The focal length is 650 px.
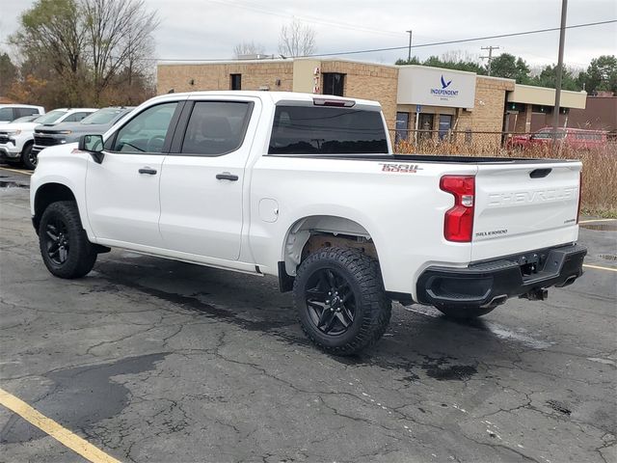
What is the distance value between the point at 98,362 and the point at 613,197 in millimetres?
12571

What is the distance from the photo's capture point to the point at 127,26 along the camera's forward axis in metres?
48.2

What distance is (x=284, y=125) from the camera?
5570 mm

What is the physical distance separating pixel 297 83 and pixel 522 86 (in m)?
23.6

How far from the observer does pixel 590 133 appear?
18.1 meters

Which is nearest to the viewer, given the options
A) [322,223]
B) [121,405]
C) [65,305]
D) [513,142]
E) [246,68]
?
[121,405]

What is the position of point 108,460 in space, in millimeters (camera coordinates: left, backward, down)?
(1029, -3363, 1178)

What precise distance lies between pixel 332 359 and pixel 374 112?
8.62 feet

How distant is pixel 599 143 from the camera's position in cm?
1595

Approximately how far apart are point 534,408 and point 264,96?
3.20 meters

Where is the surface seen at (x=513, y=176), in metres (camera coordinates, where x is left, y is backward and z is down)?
(-1.41, -4.50, -0.38)

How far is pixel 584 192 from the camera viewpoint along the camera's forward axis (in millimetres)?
14359

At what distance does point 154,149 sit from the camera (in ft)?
20.0

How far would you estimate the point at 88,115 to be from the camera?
20.0m

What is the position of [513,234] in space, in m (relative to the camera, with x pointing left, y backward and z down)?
(-1.44, -4.59, 0.02)

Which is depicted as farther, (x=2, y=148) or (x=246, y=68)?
(x=246, y=68)

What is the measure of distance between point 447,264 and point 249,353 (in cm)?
167

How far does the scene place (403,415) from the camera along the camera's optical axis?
4.00 m

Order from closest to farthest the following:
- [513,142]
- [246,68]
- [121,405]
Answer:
[121,405], [513,142], [246,68]

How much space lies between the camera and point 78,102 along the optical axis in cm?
4597

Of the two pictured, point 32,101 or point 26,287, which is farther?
point 32,101

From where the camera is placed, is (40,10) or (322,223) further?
(40,10)

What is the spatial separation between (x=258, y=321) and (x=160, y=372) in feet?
4.59
